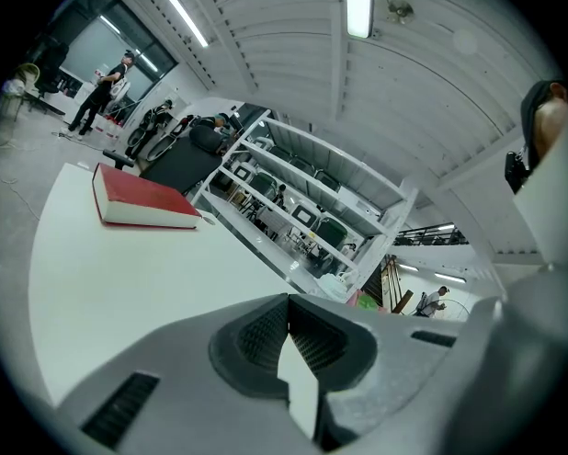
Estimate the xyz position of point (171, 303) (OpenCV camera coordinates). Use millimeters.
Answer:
(-160, 108, 150)

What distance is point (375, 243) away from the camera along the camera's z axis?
1.423 m

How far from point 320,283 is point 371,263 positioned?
94.2cm

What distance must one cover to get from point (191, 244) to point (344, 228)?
50.09 inches

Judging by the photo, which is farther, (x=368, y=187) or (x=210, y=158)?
(x=368, y=187)

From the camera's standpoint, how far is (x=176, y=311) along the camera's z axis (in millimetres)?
147

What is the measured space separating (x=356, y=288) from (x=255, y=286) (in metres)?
1.035

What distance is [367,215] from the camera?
110.5 centimetres

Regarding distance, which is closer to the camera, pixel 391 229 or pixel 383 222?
pixel 391 229

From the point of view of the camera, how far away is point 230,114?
377.2 centimetres

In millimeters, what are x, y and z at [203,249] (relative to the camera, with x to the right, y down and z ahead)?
(-214, 59, 337)

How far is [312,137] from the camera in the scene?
1.294 metres

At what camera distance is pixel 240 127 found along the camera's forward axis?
4.744 meters

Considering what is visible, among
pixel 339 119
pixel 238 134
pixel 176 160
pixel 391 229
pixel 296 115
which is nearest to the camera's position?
pixel 176 160

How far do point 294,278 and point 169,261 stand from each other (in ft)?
3.749

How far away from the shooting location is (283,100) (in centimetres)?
202.9

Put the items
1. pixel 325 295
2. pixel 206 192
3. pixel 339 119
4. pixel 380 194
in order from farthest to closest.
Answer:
1. pixel 339 119
2. pixel 206 192
3. pixel 380 194
4. pixel 325 295

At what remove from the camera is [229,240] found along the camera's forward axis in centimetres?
52.0

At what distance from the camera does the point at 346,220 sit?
160.1 cm

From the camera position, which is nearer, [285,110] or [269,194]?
[269,194]

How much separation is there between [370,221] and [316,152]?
3.315 feet

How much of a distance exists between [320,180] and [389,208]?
0.940 meters

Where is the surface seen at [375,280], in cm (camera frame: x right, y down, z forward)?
(303.8, 178.5, 394.2)
